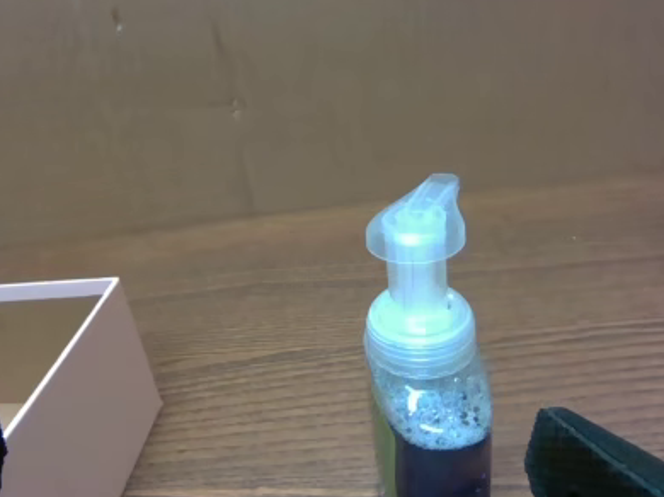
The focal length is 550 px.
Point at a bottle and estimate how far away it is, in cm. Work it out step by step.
Pixel: (429, 382)
Endpoints: (370, 368), (479, 357)
Apparent span = √((479 - 370)² + (368 - 357)²) = 110 px
Real span ≈ 4.1 cm
Distance from the camera = focal length · real span / apparent span = 550 · 4.1 / 110 = 20.5 cm
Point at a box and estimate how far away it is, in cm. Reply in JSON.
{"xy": [26, 349], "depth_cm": 38.2}
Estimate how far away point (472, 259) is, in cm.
47.8
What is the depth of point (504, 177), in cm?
58.7
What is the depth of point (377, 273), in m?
0.489
